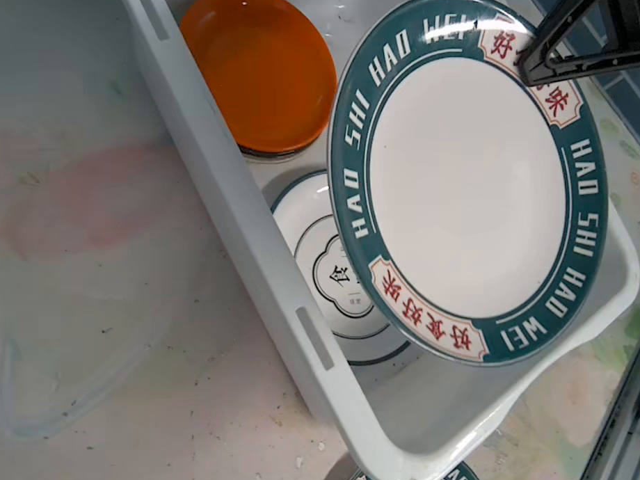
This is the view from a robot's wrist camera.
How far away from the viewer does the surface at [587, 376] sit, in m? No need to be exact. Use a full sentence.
The range from the camera to the surface at [587, 376] is 0.54 m.

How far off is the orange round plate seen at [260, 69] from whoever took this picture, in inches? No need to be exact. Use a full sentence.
In camera coordinates, the orange round plate seen at [260, 69] has a depth of 18 in.

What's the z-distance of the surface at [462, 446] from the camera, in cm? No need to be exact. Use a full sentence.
The camera sees the surface at [462, 446] at a depth of 28 cm.

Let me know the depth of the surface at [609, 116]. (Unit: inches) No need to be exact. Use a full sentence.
The depth of the surface at [609, 116] is 28 in.

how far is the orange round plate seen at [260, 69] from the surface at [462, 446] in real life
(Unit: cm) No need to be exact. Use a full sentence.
A straight line from the surface at [462, 446] to the orange round plate seen at [260, 69] would be 35 cm long.

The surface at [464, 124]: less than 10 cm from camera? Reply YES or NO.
NO

